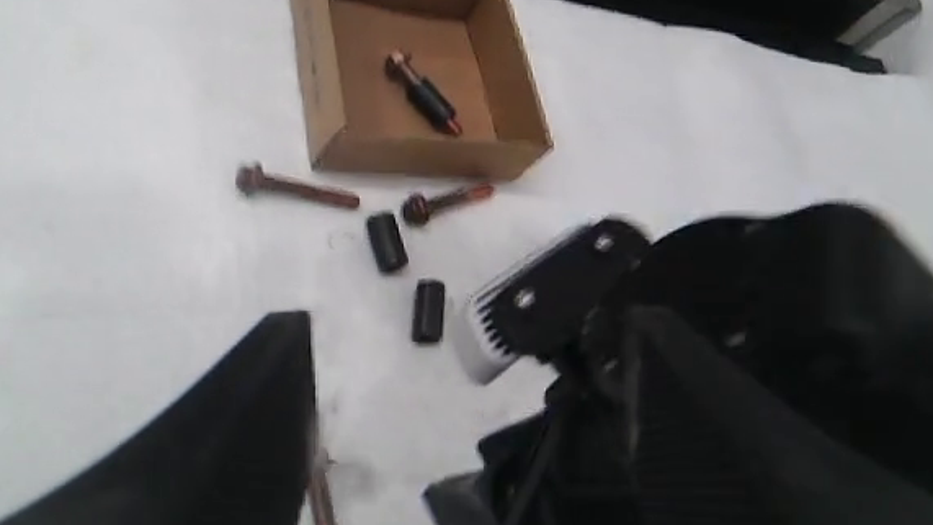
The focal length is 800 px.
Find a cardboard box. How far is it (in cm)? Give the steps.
Position in the image: (361, 5)
Endpoints: (297, 55), (529, 68)
Apparent size = √((529 − 297)² + (68 − 55)²) = 232 px
Physical size ≈ 15.7 cm
Distance from the camera = focal length × physical size ÷ apparent size = 800 × 15.7 ÷ 232 = 54.1 cm
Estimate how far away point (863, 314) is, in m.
0.165
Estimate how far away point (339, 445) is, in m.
0.409
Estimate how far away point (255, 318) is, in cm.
42.4
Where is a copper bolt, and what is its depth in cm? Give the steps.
Position in the image: (252, 180)
Endpoints: (236, 177), (351, 192)
Apparent size = √((351 − 236)² + (192 − 177)²) = 116 px
Physical size ≈ 7.1 cm
Distance from the camera = focal length × physical size ÷ apparent size = 800 × 7.1 ÷ 116 = 49.0 cm
